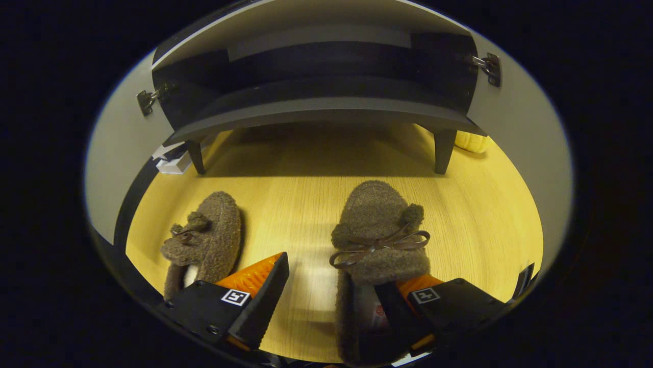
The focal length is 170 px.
- lens-to-spot at pixel (x=395, y=78) distance: 277 millimeters
- the spot at pixel (x=259, y=177) to the spot at pixel (x=464, y=185) dist: 360 millimeters
- greater camera distance (the spot at pixel (x=281, y=174), the spot at pixel (x=322, y=279)): The spot at pixel (x=281, y=174)
- the spot at pixel (x=271, y=109) observed depth: 165 millimeters
